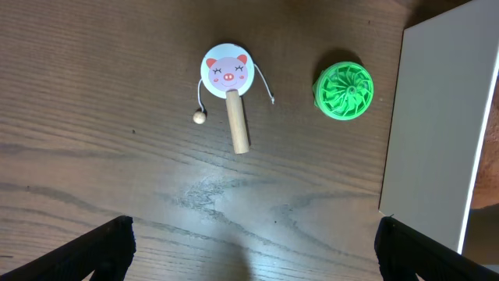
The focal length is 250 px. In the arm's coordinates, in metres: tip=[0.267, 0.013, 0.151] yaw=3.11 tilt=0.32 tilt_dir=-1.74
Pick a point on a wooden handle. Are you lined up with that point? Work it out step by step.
Wooden handle: at (235, 104)
Spot straight below the gripper: (243, 155)
Offset right in the picture ~ -0.008 m
Offset up in the picture ~ 0.048 m
Picture right, in the arm's axes = (cos(yaw), sin(yaw)) = (cos(3.11), sin(3.11)) = (-1.000, 0.032)
Picture up, in the arm's axes = (-sin(yaw), cos(yaw)) = (-0.032, -1.000)
Move = offset right * picture right + offset up * picture up = -0.008 * (-1.000, 0.032) + 0.048 * (-0.032, -1.000) = (0.006, -0.048) m
Goal = tip + move = (0.267, 0.013) + (0.006, -0.048) = (0.273, -0.035) m
Length of the move = sqrt(0.006**2 + (-0.048)**2) = 0.048 m
Lined up (within 0.02 m)? 0.048 >= 0.02, so no
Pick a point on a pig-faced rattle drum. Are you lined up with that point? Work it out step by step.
Pig-faced rattle drum: at (228, 65)
Spot straight below the gripper: (243, 155)
Offset right in the picture ~ -0.015 m
Offset up in the picture ~ 0.083 m
Picture right, in the arm's axes = (cos(yaw), sin(yaw)) = (cos(3.11), sin(3.11)) = (-1.000, 0.032)
Picture up, in the arm's axes = (-sin(yaw), cos(yaw)) = (-0.032, -1.000)
Move = offset right * picture right + offset up * picture up = -0.015 * (-1.000, 0.032) + 0.083 * (-0.032, -1.000) = (0.012, -0.083) m
Goal = tip + move = (0.267, 0.013) + (0.012, -0.083) = (0.279, -0.070) m
Length of the move = sqrt(0.012**2 + (-0.083)**2) = 0.084 m
Lined up (within 0.02 m)? 0.084 >= 0.02, so no
